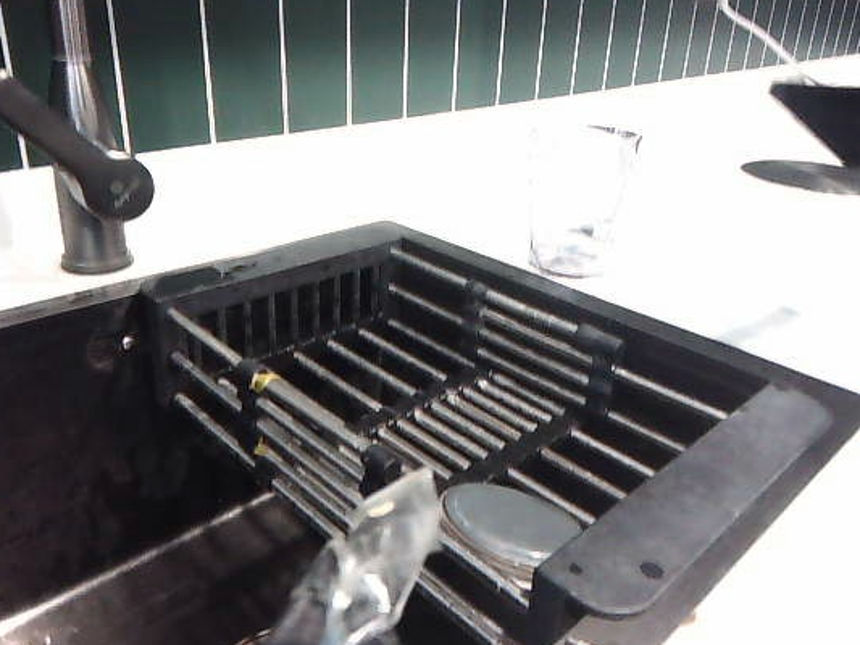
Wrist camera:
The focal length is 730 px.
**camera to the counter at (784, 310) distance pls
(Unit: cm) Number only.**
50.7

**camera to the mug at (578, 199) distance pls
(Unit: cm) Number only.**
51.5

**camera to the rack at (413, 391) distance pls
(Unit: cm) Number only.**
51.5

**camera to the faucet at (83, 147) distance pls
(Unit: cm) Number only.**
42.7

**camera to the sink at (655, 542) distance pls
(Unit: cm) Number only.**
27.8

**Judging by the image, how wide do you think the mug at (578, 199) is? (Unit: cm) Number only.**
6.6

